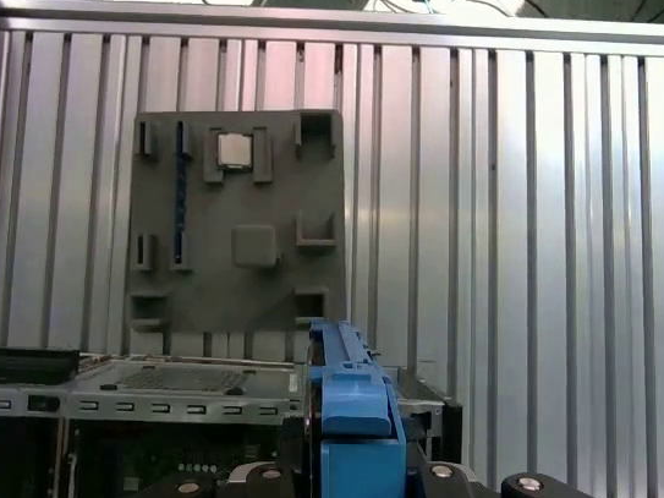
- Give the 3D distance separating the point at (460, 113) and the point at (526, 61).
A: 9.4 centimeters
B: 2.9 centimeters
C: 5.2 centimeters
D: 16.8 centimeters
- A
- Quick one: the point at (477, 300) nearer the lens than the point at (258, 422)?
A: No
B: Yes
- A
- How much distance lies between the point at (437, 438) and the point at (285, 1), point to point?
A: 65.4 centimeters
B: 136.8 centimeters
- B
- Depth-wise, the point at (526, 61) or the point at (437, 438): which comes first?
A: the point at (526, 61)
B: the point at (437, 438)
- B
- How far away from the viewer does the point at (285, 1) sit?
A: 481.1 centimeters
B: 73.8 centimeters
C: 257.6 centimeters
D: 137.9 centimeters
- D
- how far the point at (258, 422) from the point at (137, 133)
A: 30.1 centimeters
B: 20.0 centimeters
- A
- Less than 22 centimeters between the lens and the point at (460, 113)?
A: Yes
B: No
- B
